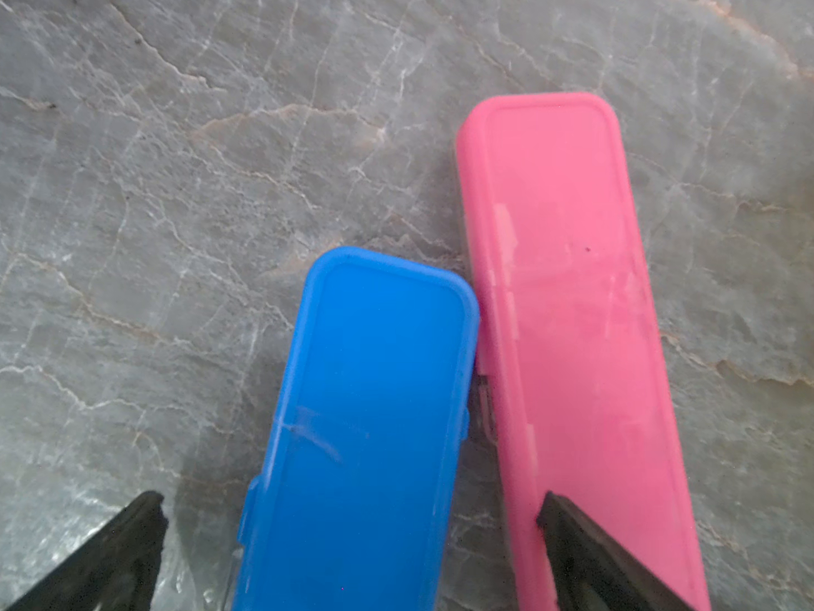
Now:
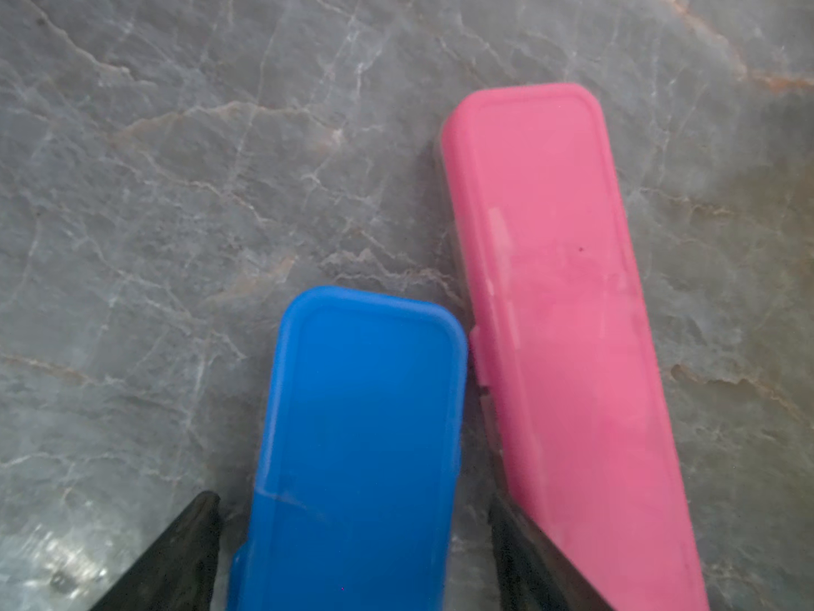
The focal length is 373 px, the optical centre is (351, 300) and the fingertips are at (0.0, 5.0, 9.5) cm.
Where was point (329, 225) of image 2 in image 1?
[372, 213]
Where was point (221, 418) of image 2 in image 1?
[270, 381]
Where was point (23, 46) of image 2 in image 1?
[123, 61]
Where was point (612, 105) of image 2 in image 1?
[650, 103]
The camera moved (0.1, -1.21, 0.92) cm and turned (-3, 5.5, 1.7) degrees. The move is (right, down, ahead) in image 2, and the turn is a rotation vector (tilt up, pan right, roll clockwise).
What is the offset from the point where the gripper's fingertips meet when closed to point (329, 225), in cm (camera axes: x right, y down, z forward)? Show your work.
Same point in image 1: (372, 213)
Lens distortion: small
Corrected for the turn = (372, 213) rotated by (3, -5.5, -1.7) degrees = (333, 192)
Parallax in y = 192 - 225 = -33 px
Pixels from centre = 192 - 300 = -108 px
Depth = (focal length * move down - pixels from centre * move ahead) / parallax = (373 * (-1.21) - (-108) * 0.92) / (-33) = (-451.33 - (-99.36)) / (-33) = -351.97 / (-33) = 10.7 cm
Right of the camera ~ -0.6 cm
Down from the camera ~ -2.0 cm
Offset = (right, down, depth) - fingertips = (-0.6, -2.0, 10.7) - (0.0, 5.0, 9.5) = (-0.6, -7.0, 1.2) cm
Is that point where the fingertips would close? no
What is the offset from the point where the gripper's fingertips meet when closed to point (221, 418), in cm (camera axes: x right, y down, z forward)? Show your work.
Same point in image 1: (270, 381)
Lens distortion: small
Corrected for the turn = (270, 381) rotated by (3, -5.5, -1.7) degrees = (235, 365)
Parallax in y = 365 - 418 = -53 px
Pixels from centre = 365 - 300 = 65 px
Depth = (focal length * move down - pixels from centre * move ahead) / parallax = (373 * (-1.21) - 65 * 0.92) / (-53) = (-451.33 - 59.8) / (-53) = -511.13 / (-53) = 9.6 cm
Right of the camera ~ -3.4 cm
Down from the camera ~ 2.9 cm
Offset = (right, down, depth) - fingertips = (-3.4, 2.9, 9.6) - (0.0, 5.0, 9.5) = (-3.4, -2.1, 0.1) cm
Is that point where the fingertips would close? no
